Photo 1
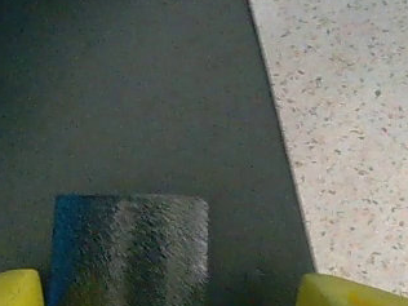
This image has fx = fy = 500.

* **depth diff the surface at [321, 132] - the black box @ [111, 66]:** 19 centimeters
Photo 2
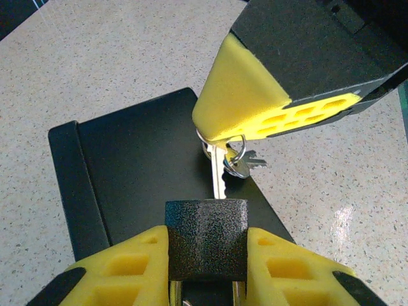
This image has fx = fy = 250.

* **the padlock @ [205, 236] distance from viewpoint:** 9 centimeters
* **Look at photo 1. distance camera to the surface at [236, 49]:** 12 centimeters
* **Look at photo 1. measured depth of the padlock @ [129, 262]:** 9 centimeters
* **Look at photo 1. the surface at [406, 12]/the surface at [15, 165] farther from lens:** The surface at [406, 12]
